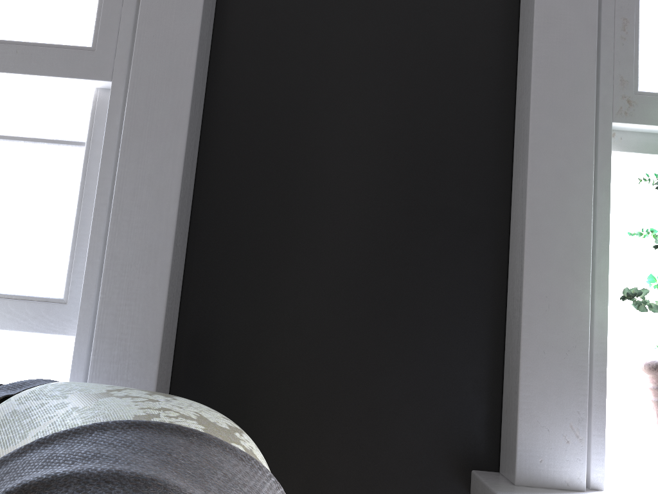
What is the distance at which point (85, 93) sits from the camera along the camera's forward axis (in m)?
1.69

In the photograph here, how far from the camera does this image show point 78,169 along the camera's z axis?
1659 mm

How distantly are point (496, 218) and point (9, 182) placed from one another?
1.42 metres

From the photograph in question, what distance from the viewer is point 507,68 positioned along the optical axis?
5.67 ft

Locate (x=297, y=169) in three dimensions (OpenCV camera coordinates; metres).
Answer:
(-0.09, -0.26, 1.69)

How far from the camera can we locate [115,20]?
1634mm

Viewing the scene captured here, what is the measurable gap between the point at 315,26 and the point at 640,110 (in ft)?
3.20

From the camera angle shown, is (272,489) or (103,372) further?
(103,372)

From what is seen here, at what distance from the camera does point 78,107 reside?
1684mm

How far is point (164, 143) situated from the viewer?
5.10ft

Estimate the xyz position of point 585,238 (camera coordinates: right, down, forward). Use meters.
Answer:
(0.68, -0.05, 1.52)

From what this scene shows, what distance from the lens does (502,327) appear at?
163 cm

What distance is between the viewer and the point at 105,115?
165 centimetres

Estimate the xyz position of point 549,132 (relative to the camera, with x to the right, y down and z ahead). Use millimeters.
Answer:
(601, -345, 1557)

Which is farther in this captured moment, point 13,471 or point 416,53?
point 416,53

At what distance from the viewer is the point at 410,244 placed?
1657 mm

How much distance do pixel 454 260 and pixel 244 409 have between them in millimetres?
733

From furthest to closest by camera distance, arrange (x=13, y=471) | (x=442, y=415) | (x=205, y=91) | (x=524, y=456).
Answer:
(x=205, y=91) → (x=442, y=415) → (x=524, y=456) → (x=13, y=471)

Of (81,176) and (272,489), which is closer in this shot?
(272,489)

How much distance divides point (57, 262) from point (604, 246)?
152cm

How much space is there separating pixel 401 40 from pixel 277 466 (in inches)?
51.4

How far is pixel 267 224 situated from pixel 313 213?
14 centimetres

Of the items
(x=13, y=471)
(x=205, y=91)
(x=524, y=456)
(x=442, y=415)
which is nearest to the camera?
(x=13, y=471)
